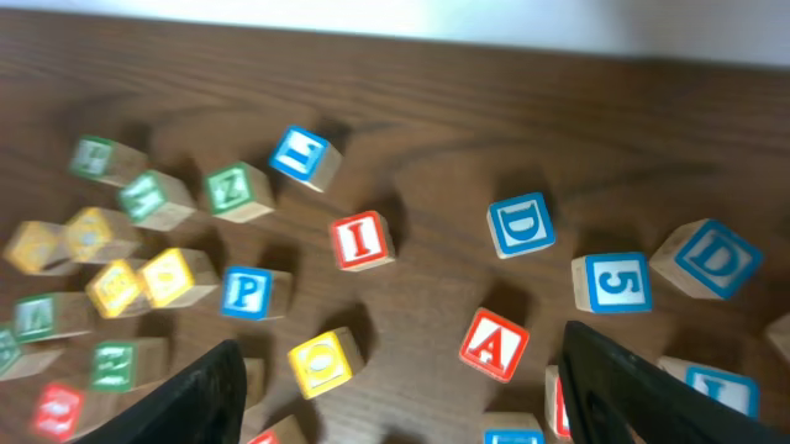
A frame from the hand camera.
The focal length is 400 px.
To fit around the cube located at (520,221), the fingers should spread 3.2 cm.
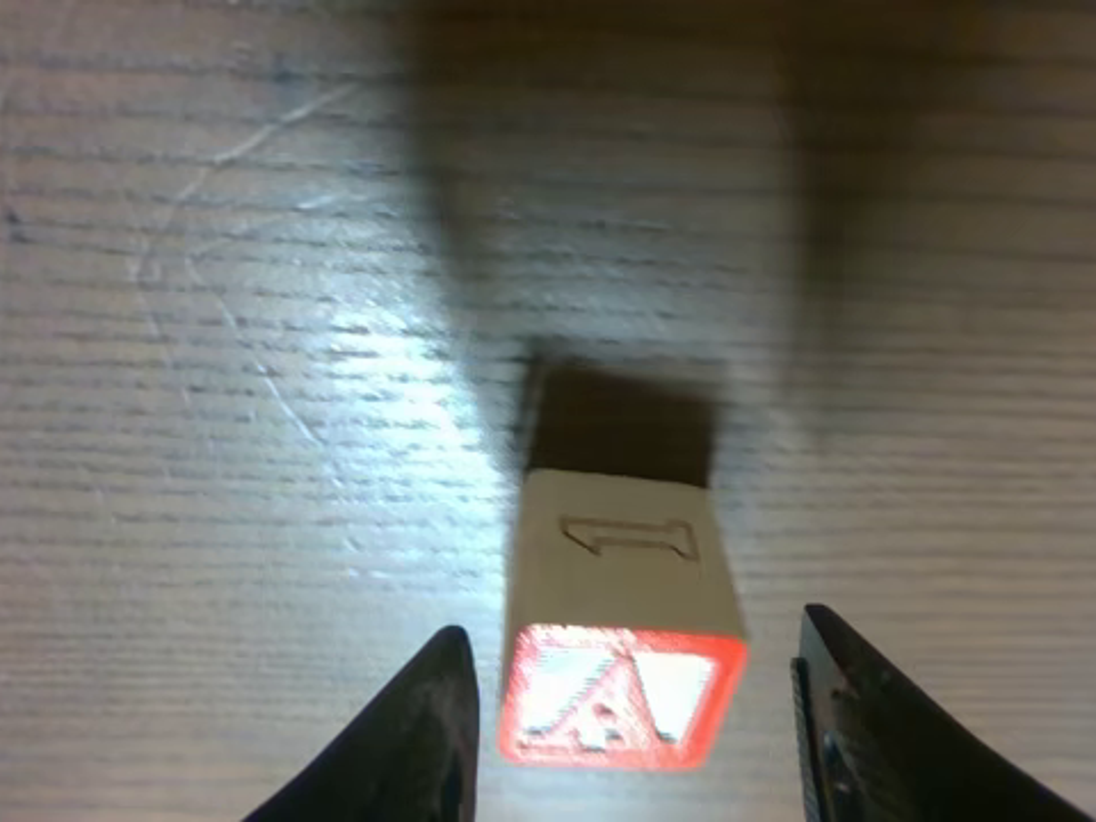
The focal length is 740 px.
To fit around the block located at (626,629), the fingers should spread 2.9 cm.
